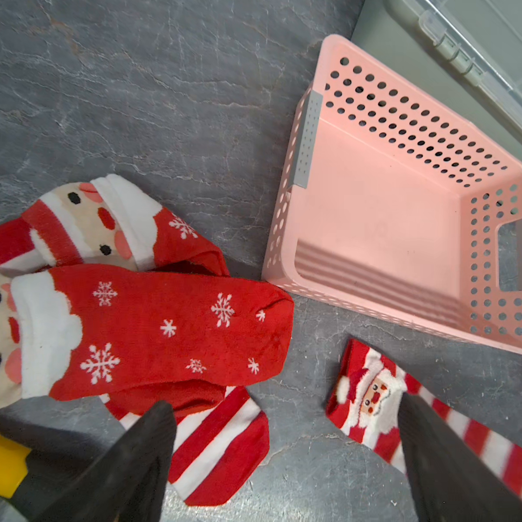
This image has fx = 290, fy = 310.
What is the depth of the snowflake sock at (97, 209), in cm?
19.7
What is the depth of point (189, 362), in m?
0.211
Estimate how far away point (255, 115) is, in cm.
30.0
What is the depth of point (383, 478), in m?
0.287
